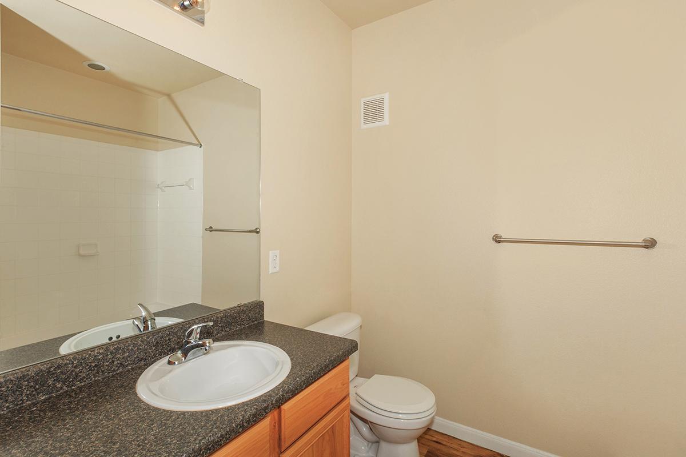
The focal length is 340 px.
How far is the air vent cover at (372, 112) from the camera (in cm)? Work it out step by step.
Opposite edges: (374, 95), (374, 126)
Actual size ≈ 20.6 cm
Size in the image = 126 - 95 = 31 px
Depth = focal length * actual size / size in the image = 340 * 20.6 / 31 = 225.9 cm
